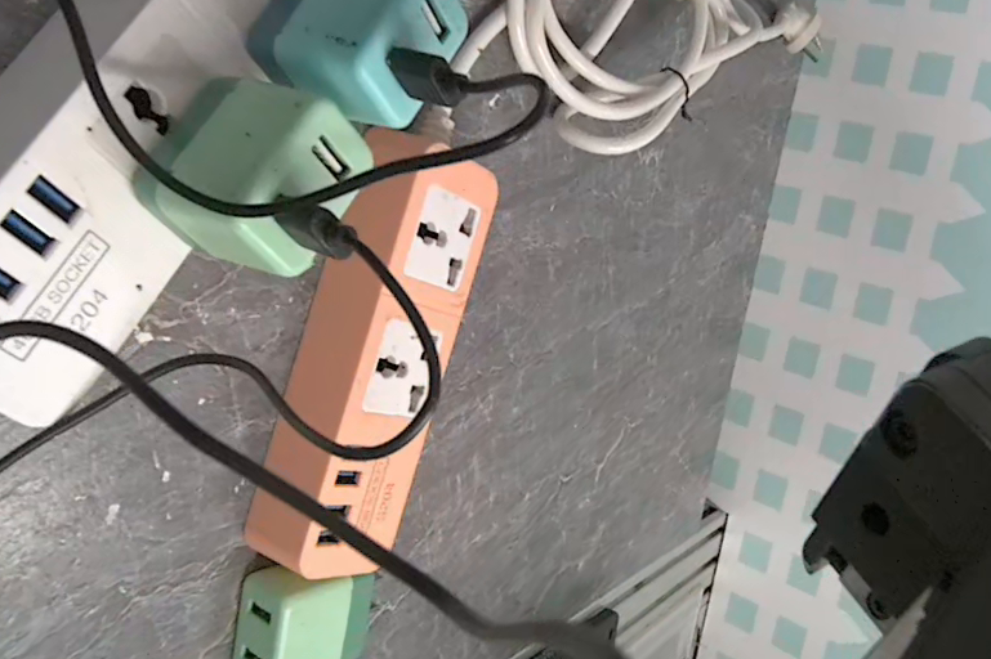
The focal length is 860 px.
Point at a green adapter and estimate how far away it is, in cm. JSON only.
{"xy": [300, 621], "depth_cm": 32.3}
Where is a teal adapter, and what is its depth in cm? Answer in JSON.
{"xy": [361, 4], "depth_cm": 22.6}
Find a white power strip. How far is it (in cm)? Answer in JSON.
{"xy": [17, 229], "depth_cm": 20.3}
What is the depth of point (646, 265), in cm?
54.8
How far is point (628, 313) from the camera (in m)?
0.54
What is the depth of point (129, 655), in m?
0.29
